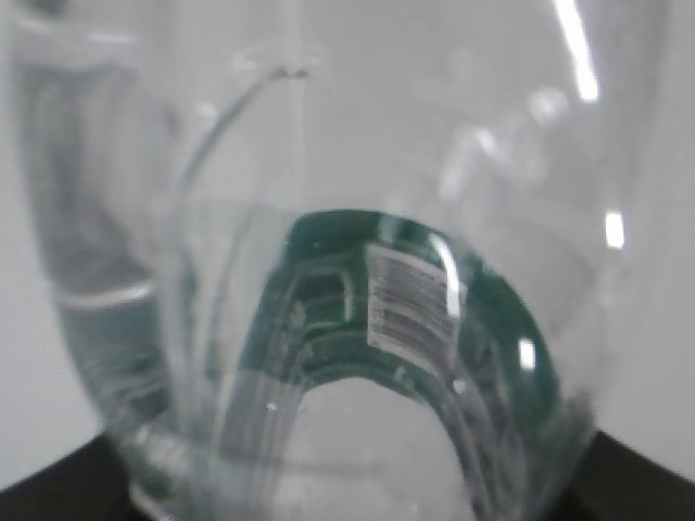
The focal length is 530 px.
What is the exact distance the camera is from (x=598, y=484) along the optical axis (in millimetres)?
64

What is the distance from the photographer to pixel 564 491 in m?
0.06

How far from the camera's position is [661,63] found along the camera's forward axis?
1.044 feet

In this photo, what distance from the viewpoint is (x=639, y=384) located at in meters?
0.28

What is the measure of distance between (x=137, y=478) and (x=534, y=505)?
0.05 m

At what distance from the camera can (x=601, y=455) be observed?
7.2 centimetres

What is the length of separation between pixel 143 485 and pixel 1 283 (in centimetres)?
28.8

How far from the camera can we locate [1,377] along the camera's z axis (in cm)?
30.5

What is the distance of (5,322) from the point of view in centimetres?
30.7

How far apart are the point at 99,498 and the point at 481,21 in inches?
13.43

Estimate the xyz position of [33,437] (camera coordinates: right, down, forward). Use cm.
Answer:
(-20.0, 12.5, 34.0)

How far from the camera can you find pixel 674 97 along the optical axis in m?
0.32

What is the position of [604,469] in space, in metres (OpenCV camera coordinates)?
(0.032, 0.029, 0.067)

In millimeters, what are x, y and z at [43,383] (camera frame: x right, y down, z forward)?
(-199, 93, 349)

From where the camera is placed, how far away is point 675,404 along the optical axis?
0.891 ft

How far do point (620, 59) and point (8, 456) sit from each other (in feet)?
1.42
